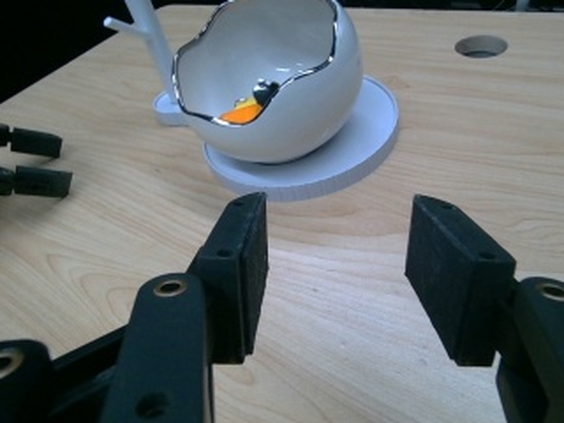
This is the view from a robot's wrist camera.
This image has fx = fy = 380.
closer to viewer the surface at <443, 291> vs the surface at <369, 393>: The surface at <443, 291>
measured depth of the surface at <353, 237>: 24.9 cm
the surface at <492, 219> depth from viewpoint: 23.2 cm
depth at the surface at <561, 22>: 37.3 cm
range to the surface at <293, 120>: 23.6 cm
